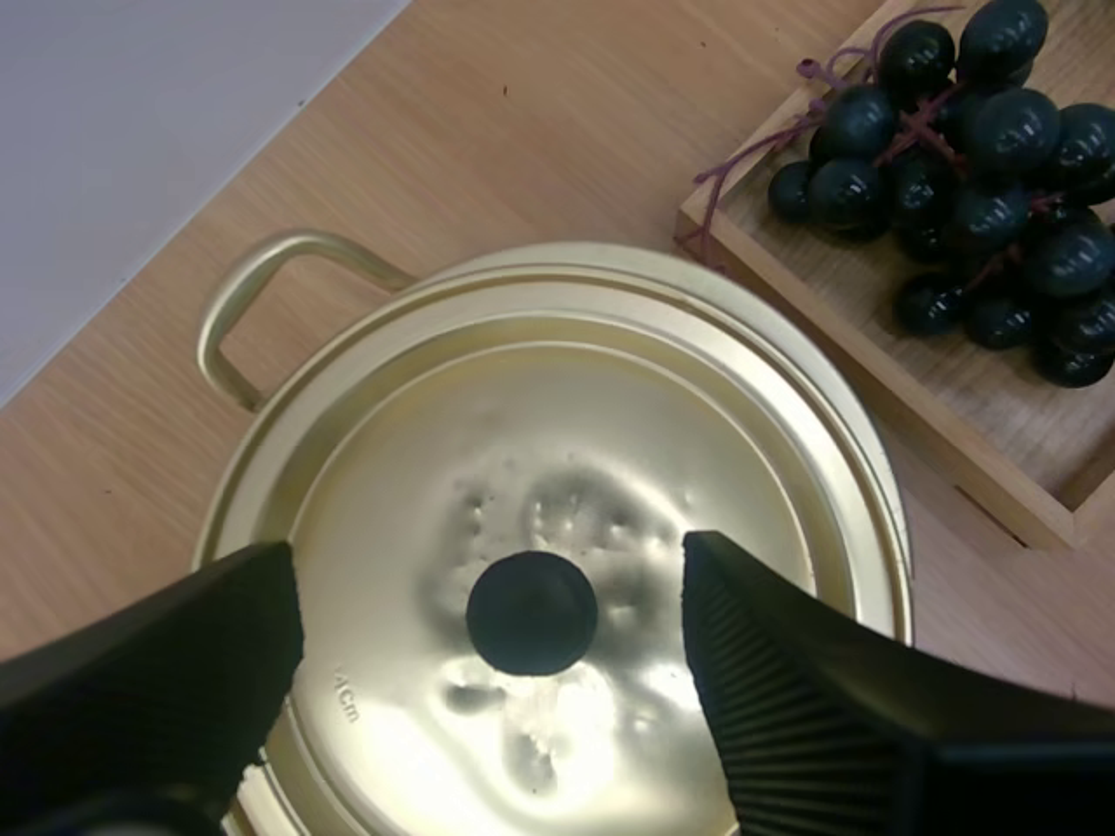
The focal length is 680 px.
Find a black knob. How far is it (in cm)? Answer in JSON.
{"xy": [532, 613], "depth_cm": 13.6}
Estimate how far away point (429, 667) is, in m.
0.161
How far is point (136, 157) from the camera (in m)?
0.268
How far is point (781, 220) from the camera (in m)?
0.238
